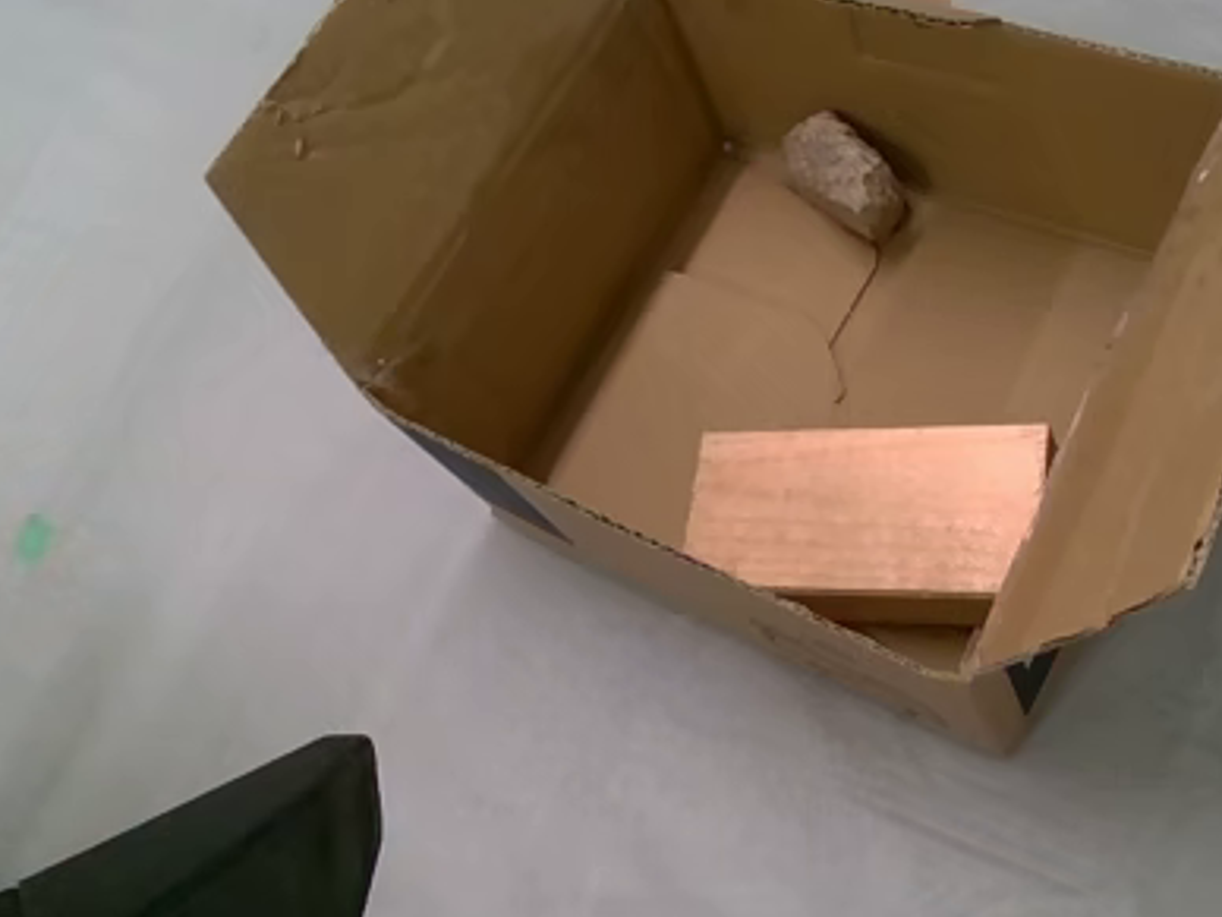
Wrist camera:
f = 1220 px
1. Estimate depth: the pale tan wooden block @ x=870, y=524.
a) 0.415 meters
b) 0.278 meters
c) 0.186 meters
a) 0.415 meters
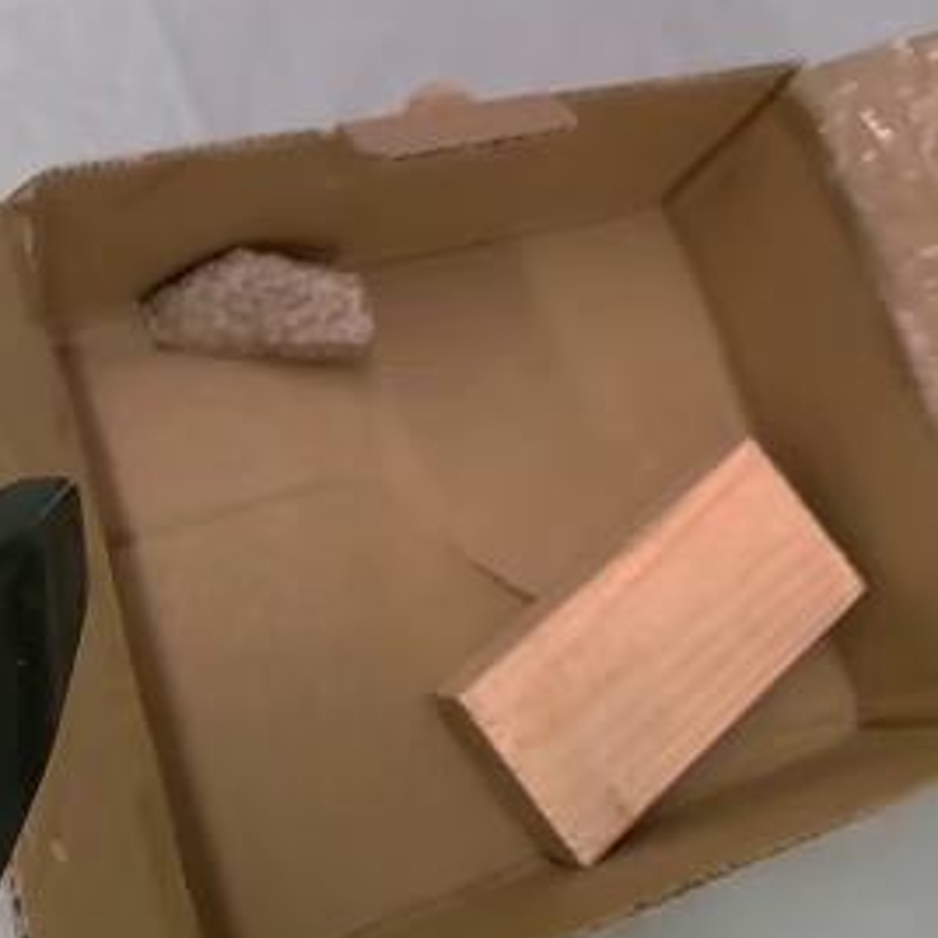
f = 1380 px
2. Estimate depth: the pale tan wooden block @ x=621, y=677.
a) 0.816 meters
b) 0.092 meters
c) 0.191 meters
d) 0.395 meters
d) 0.395 meters
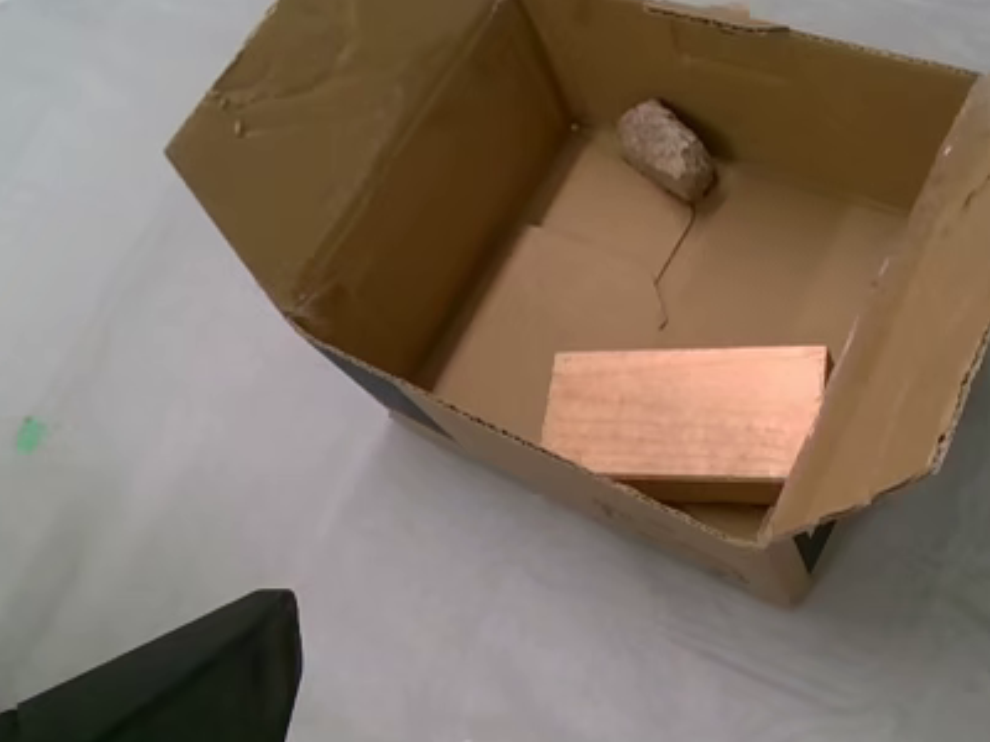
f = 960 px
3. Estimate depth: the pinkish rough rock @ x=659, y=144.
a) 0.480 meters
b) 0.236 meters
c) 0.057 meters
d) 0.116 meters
a) 0.480 meters
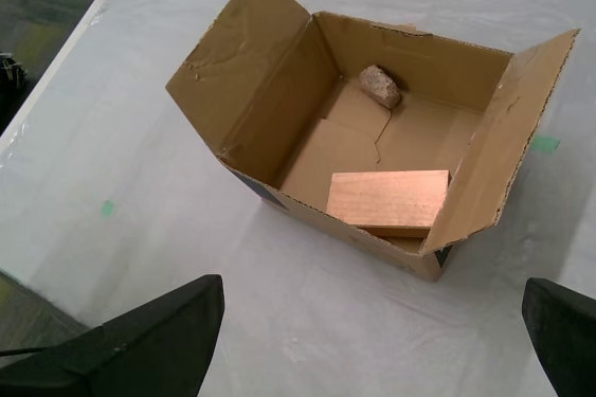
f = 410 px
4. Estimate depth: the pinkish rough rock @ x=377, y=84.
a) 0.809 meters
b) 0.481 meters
b) 0.481 meters
